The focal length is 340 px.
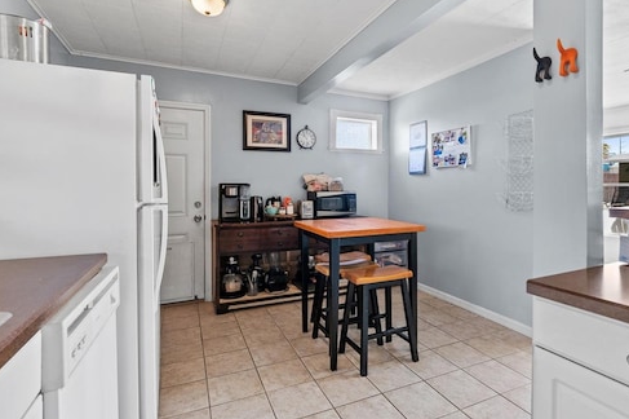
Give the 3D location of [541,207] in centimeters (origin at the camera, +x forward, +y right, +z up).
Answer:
(125, 89, 1)

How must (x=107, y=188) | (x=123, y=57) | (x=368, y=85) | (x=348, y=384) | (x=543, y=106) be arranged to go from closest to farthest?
(x=543, y=106) → (x=107, y=188) → (x=348, y=384) → (x=123, y=57) → (x=368, y=85)

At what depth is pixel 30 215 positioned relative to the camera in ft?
4.53

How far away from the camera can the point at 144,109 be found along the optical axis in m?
1.52

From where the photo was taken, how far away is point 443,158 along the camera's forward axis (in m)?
3.59

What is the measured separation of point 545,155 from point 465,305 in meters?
2.53

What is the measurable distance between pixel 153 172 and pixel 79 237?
15.2 inches

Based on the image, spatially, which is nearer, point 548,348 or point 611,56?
point 548,348

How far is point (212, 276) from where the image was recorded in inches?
153

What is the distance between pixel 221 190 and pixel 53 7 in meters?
1.95

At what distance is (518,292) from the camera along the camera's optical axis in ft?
9.23

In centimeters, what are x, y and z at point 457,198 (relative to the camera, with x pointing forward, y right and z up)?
(344, 150, 12)

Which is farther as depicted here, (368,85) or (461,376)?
(368,85)

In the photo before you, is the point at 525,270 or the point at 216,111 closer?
the point at 525,270

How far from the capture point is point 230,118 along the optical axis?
3911 millimetres

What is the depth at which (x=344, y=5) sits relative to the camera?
7.38 ft

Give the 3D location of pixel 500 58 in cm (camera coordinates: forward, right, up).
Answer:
(286, 168, 136)

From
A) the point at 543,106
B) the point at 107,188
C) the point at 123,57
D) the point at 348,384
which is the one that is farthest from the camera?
the point at 123,57

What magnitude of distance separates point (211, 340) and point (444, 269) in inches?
94.2

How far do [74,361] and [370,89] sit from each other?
4.02 metres

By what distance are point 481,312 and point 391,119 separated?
2638mm

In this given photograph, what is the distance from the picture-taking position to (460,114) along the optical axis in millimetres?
3360

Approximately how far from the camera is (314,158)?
14.0ft
